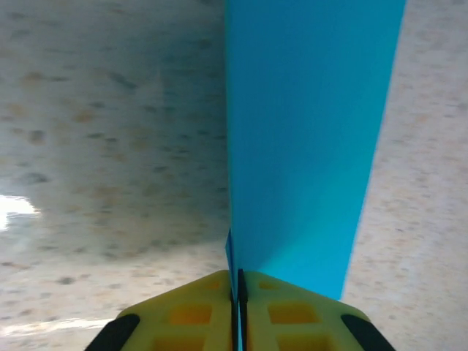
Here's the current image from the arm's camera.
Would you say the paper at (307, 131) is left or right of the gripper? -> Right.
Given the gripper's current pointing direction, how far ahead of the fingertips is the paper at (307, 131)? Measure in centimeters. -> 3.3 cm.
